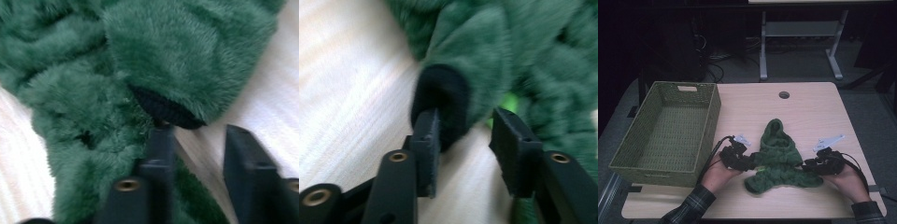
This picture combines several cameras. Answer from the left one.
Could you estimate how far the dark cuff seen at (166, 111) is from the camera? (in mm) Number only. 98
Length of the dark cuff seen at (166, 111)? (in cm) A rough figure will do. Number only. 3
